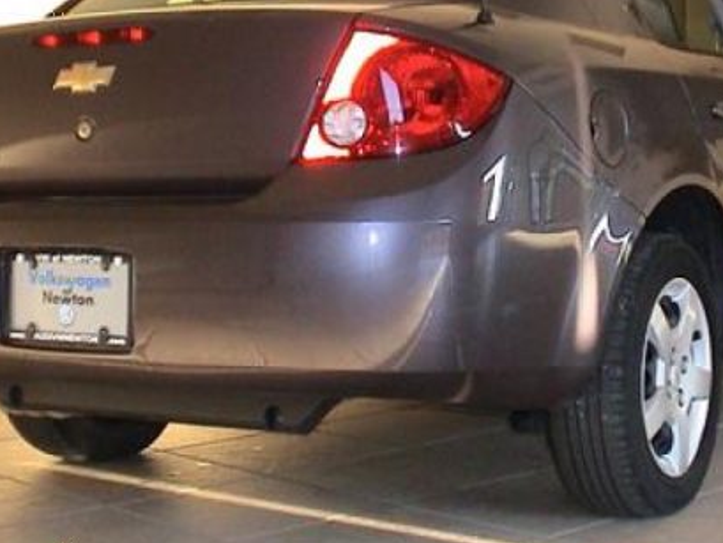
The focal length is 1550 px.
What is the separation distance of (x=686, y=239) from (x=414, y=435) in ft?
3.24

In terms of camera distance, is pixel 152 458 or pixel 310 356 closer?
pixel 310 356

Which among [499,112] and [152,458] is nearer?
[499,112]

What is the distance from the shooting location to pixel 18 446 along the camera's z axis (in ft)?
13.0

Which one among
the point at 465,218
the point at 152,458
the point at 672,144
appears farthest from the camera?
the point at 152,458

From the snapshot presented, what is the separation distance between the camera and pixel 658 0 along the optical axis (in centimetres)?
323

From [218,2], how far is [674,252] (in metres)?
0.98

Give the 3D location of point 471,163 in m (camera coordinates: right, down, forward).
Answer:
(0.18, -0.17, 2.47)

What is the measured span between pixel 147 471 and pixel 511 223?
1.41 metres

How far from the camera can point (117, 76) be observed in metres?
2.69

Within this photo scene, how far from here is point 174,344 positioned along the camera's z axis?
8.49ft

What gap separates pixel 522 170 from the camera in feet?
8.28

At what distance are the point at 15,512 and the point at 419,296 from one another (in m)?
1.22

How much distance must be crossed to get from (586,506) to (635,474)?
15cm

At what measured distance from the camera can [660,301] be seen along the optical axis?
2.99 m

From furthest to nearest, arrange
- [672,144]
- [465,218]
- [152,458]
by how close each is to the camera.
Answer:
[152,458] → [672,144] → [465,218]

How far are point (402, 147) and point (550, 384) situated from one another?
19.1 inches

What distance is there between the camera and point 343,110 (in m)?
2.50

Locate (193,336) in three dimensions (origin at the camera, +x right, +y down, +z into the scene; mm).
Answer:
(-275, 107, 2567)

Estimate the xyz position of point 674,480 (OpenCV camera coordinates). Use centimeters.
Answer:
(60, 40, 300)

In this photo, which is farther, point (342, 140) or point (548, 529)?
point (548, 529)

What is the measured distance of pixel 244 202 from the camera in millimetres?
2530

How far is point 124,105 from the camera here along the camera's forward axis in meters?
2.66
